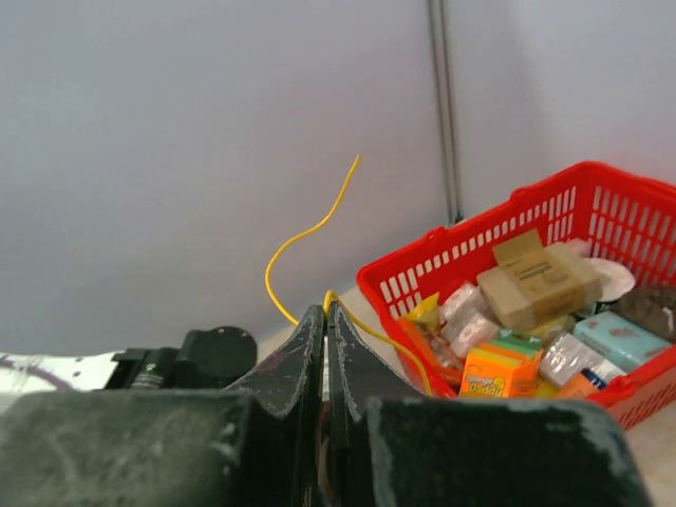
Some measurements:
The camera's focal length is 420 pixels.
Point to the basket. <454, 248>
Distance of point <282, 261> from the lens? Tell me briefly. Somewhere near 34.2 in.
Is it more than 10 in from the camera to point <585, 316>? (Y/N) Y
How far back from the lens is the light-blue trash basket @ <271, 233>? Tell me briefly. I'd need a view that shows the light-blue trash basket, and this one doesn't.
